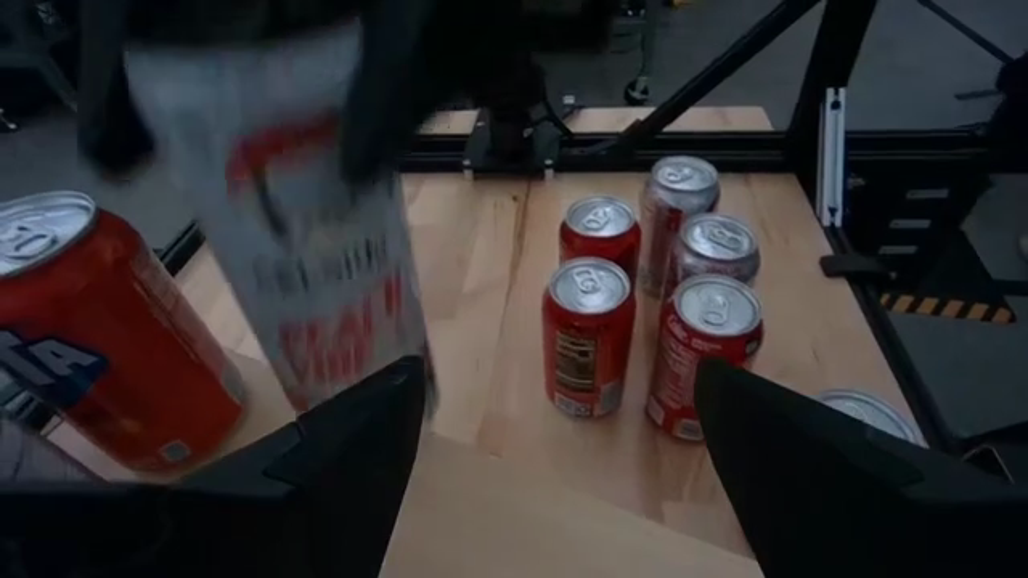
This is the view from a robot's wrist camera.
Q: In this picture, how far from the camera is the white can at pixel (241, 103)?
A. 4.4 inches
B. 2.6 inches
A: A
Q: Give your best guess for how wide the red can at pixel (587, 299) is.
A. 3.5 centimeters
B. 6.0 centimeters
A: B
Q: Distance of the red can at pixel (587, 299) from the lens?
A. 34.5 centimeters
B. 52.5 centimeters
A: A
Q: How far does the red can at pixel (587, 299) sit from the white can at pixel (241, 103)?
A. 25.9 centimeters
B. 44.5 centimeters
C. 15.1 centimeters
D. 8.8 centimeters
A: A
